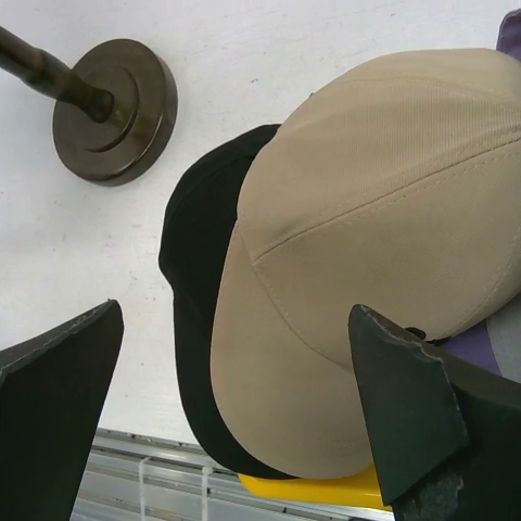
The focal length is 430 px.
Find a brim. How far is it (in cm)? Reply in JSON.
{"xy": [289, 402], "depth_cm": 25.3}
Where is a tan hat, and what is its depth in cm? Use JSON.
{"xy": [409, 195], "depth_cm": 18.1}
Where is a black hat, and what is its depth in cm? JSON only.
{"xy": [202, 206], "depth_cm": 27.3}
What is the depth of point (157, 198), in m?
0.433
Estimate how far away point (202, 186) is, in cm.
27.0
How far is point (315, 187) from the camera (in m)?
0.199
